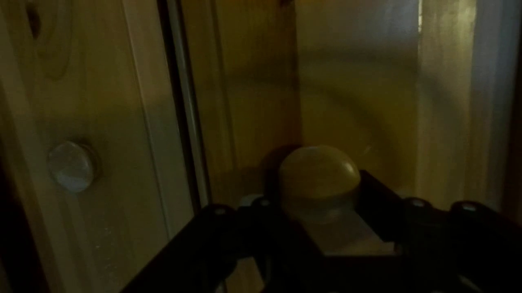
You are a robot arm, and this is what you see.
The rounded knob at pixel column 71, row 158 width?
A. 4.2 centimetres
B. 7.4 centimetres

A

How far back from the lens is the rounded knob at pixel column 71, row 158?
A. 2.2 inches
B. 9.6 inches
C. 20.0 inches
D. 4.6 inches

B

